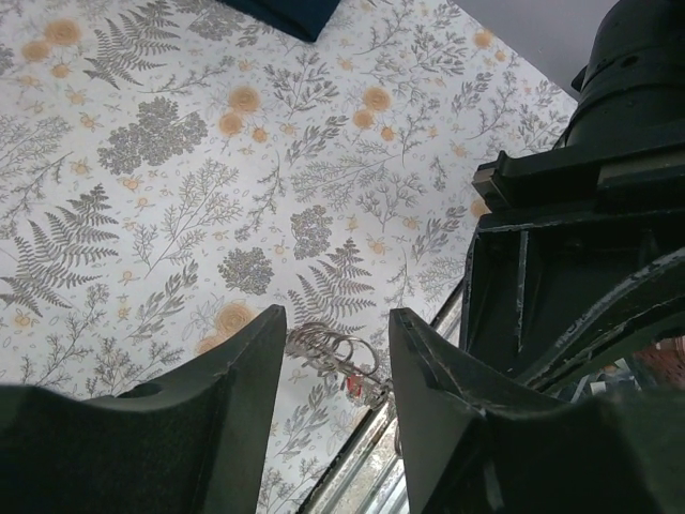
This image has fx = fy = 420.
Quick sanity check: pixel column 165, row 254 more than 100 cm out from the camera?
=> no
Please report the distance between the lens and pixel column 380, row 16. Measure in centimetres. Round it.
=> 63
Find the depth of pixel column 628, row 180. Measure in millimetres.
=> 127
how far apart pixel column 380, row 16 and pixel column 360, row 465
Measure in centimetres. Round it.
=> 62
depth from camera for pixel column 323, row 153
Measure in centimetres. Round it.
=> 55
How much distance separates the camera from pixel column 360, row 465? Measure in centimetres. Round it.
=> 45
